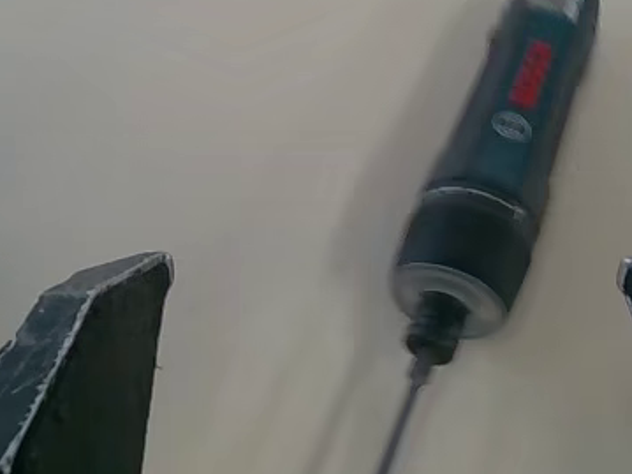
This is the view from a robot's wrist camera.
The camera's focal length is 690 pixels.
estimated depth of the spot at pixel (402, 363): 18.6 cm
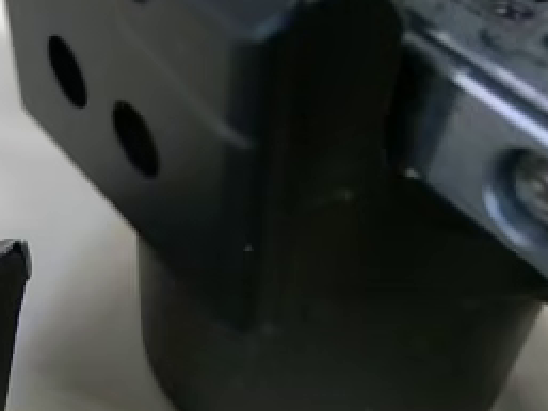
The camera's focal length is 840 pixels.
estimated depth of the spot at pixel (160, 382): 10.0 cm
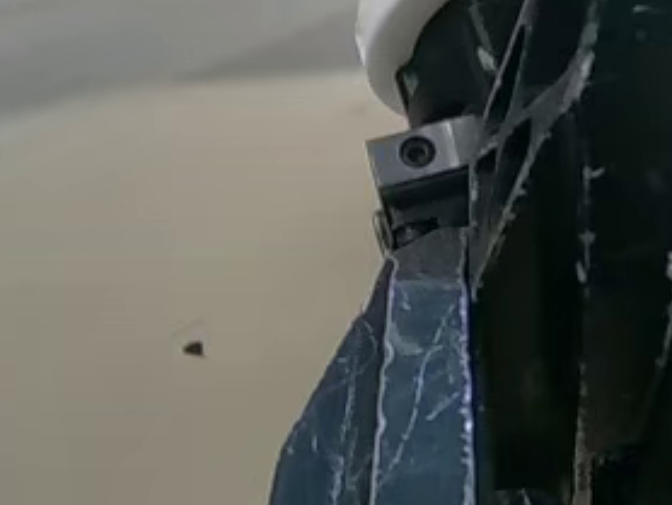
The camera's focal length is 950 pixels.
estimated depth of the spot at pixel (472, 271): 7.8 cm
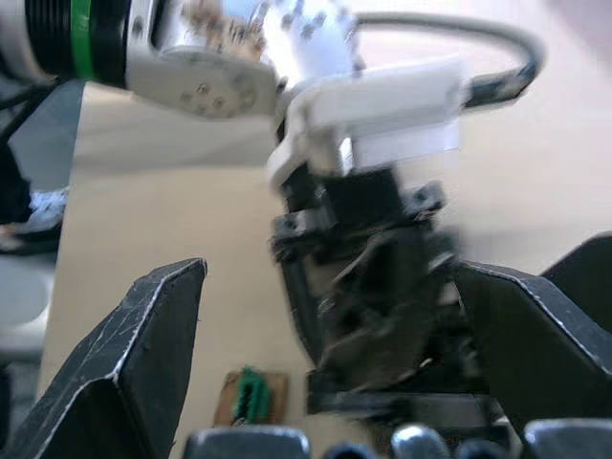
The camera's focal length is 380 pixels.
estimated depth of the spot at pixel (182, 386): 7.8 cm
